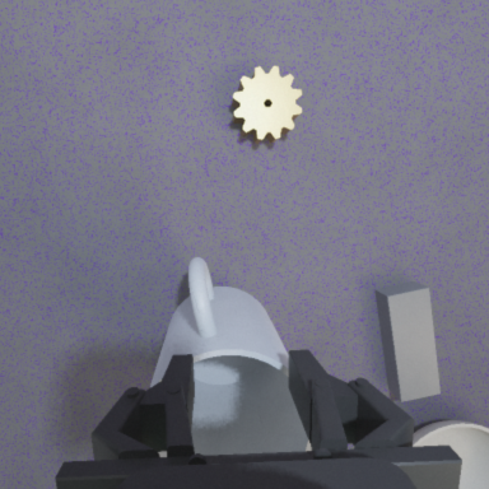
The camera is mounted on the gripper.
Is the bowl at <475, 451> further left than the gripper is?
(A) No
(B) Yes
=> A
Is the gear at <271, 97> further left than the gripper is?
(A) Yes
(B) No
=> B
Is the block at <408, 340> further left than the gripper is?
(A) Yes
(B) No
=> B
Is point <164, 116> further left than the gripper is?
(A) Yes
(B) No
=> A
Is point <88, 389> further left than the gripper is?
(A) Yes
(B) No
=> A
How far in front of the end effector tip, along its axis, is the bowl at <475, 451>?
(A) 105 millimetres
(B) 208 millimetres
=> A
